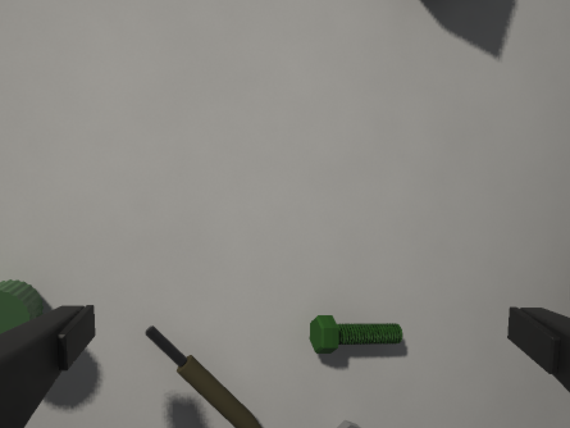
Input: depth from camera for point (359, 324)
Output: 194 mm.
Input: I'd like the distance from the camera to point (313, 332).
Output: 191 mm.
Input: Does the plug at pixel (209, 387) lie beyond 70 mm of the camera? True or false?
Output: True.
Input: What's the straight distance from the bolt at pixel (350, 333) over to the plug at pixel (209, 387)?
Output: 56 mm.
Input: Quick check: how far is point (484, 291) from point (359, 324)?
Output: 66 mm.
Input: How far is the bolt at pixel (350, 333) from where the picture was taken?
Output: 190 mm.
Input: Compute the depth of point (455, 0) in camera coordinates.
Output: 220 mm.
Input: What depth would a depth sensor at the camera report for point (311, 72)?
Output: 197 mm.
